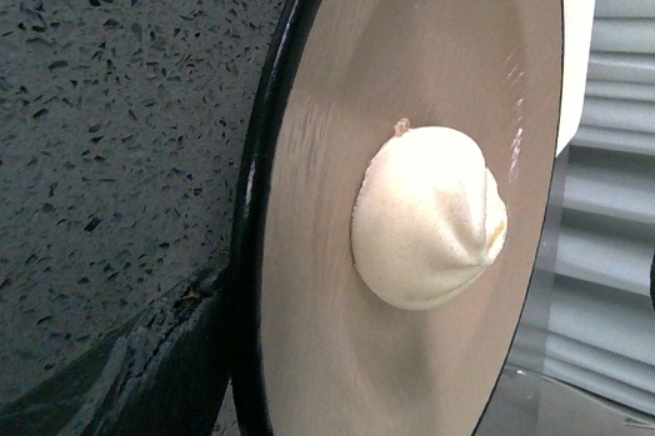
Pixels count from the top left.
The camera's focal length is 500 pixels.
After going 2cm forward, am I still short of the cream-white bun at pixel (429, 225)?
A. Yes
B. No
A. Yes
